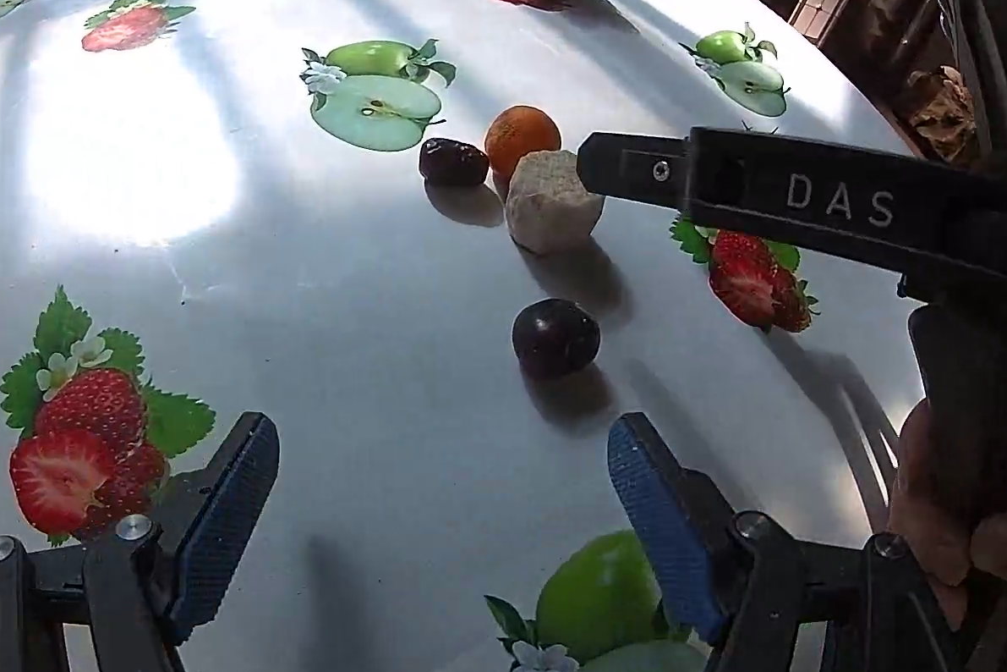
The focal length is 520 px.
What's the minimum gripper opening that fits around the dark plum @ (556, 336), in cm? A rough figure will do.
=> 3 centimeters
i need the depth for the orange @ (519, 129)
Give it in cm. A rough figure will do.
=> 19 centimeters
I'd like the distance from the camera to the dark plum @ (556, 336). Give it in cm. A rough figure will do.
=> 15 centimeters
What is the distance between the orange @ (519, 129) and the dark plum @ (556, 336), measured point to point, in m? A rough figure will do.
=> 0.08 meters
